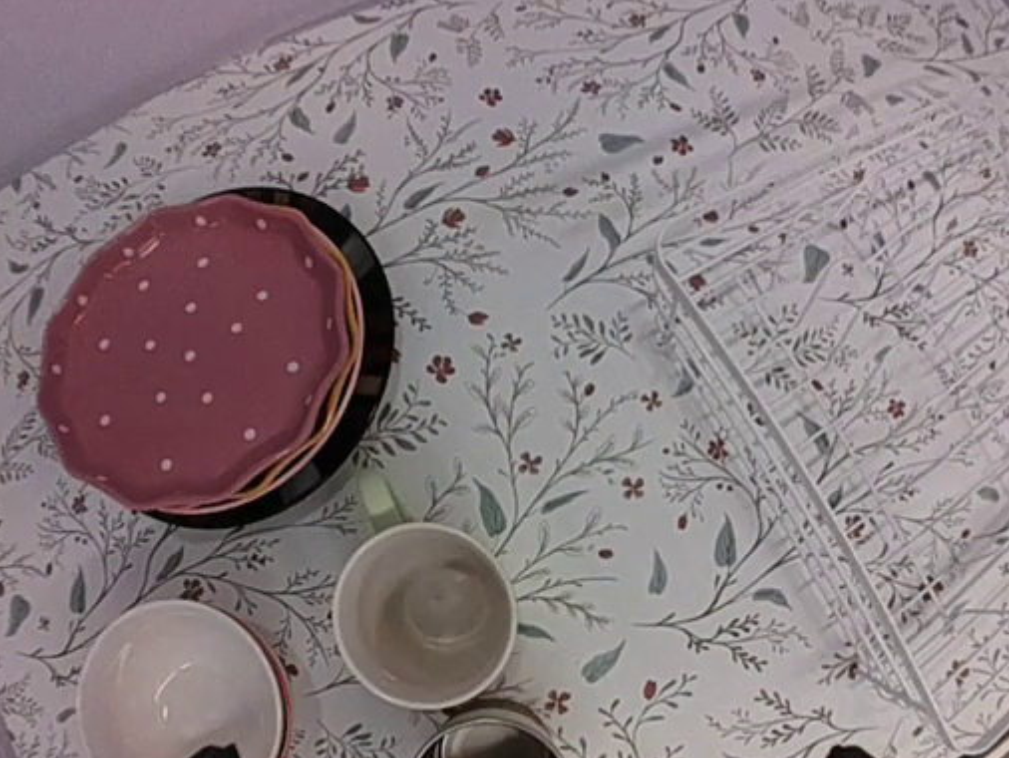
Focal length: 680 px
Does the width of the small white cup at [425, 603] exceed 30 millimetres?
yes
Would you say the maroon dotted plate at [196, 350] or the dish rack at [896, 348] is farther from the camera?
dish rack
what depth is the small white cup at [425, 603] at
Give it in mm.
323
